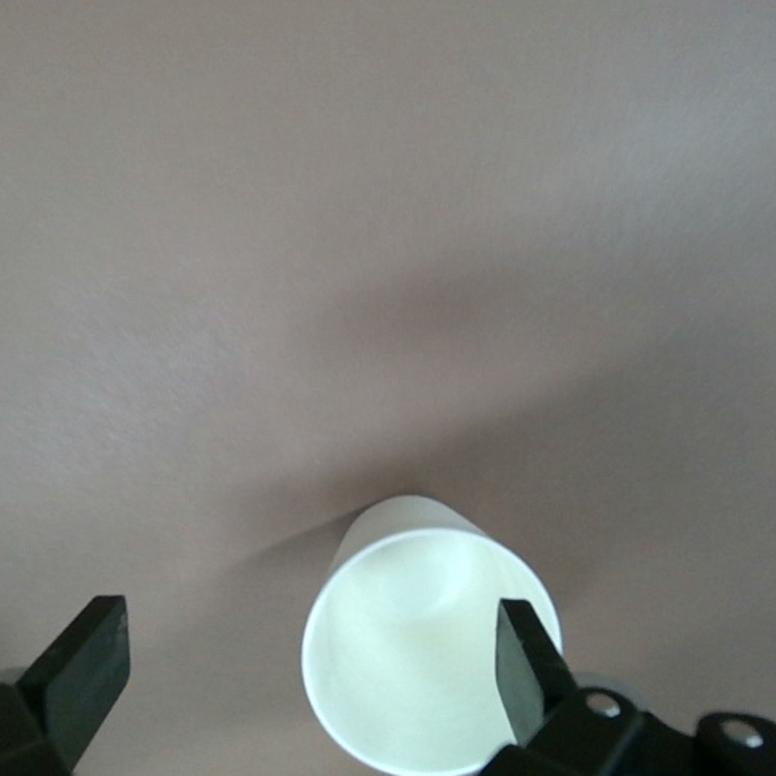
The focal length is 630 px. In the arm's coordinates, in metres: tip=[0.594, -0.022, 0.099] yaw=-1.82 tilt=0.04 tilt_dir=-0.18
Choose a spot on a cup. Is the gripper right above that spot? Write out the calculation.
Cup: pixel (401, 623)
Spot straight below the gripper: (316, 604)
Offset right in the image ~ 0.030 m
Offset up in the image ~ -0.038 m
Image right, in the arm's axes = (cos(yaw), sin(yaw)) = (cos(-1.82), sin(-1.82)) = (-0.247, -0.969)
Image up, in the arm's axes = (-sin(yaw), cos(yaw)) = (0.969, -0.247)
Move = offset right * image right + offset up * image up = 0.030 * (-0.247, -0.969) + (-0.038) * (0.969, -0.247) = (-0.044, -0.020) m
Target = tip + move = (0.594, -0.022) + (-0.044, -0.020) = (0.550, -0.042) m
Distance to move = sqrt((-0.044)**2 + (-0.020)**2) = 0.048 m
Lined up (within 0.02 m)? 0.048 >= 0.02, so no
